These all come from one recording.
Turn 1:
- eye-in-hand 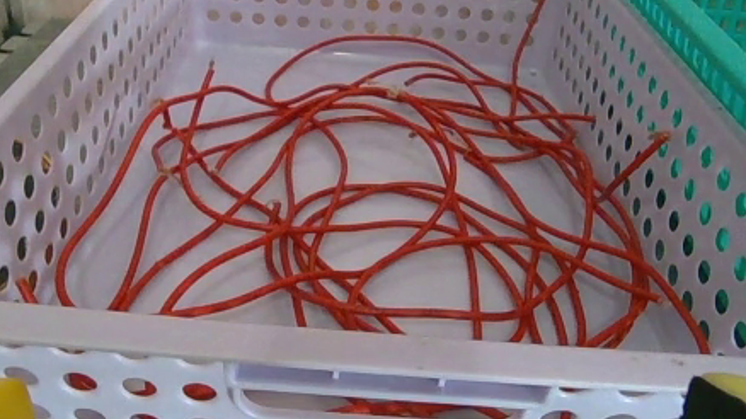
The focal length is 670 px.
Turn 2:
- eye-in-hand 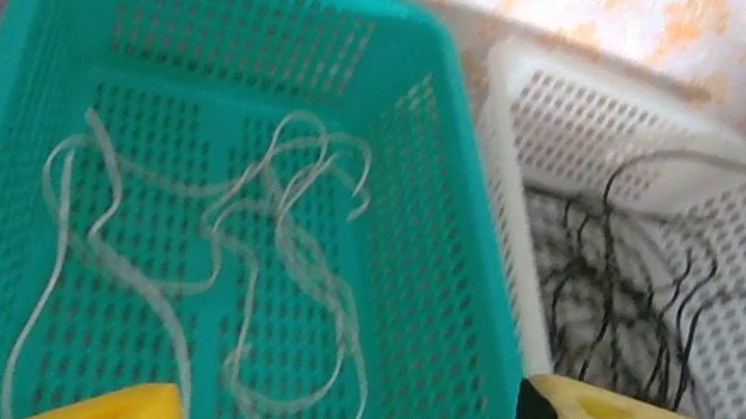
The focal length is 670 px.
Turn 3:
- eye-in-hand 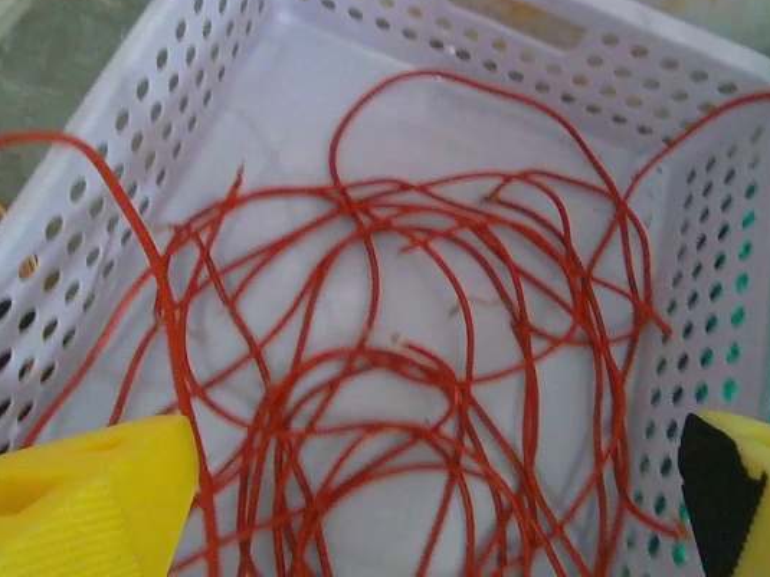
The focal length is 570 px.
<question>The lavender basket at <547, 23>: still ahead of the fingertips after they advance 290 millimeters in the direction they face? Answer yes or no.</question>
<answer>No.</answer>
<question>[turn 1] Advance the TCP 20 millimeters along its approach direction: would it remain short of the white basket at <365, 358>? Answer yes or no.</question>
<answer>Yes.</answer>
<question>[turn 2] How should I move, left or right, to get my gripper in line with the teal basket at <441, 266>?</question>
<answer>Right.</answer>
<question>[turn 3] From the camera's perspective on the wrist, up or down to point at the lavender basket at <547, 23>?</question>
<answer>Up.</answer>
